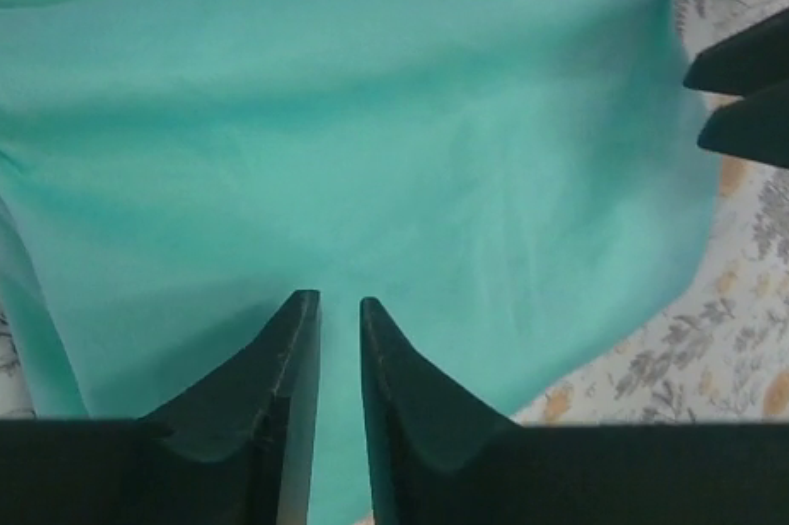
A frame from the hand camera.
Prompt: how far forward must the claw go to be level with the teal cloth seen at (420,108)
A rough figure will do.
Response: Roughly 7 cm.

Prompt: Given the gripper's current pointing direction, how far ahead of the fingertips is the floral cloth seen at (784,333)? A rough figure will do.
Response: Roughly 14 cm.

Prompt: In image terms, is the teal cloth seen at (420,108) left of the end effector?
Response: No.

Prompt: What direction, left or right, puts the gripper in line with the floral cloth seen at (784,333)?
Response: Right.

